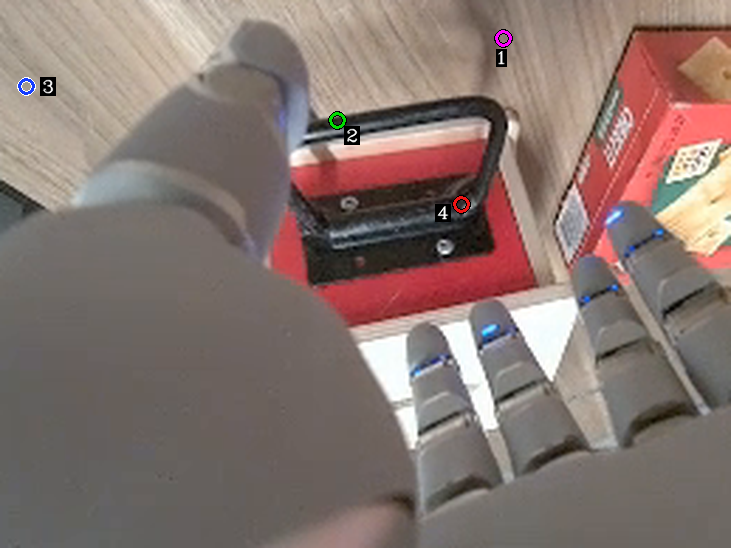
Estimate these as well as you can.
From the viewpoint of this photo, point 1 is 29 cm away.
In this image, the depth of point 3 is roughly 29 cm.
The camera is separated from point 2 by 26 cm.
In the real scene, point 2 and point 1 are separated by 9 cm, point to point.
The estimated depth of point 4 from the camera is 30 cm.
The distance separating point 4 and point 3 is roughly 18 cm.
